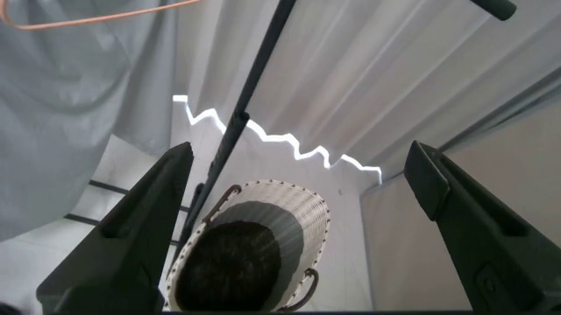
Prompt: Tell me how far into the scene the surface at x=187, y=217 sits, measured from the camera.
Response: 112.9 cm.

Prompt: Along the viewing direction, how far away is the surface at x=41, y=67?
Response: 45.8 cm.

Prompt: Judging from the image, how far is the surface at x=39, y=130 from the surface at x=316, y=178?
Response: 118.6 cm.

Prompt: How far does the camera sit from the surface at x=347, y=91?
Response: 118.6 cm.

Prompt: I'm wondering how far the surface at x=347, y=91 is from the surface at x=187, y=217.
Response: 83.7 cm.

